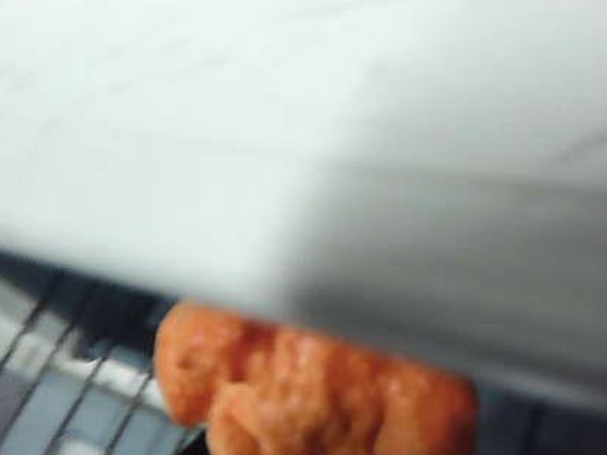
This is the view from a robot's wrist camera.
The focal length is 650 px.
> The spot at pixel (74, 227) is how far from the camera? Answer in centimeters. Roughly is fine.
Maybe 6 cm.
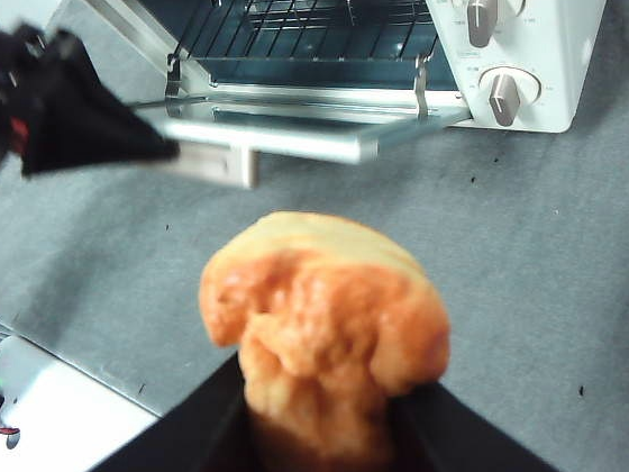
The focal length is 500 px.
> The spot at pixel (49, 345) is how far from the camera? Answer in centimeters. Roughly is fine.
Maybe 53 cm.
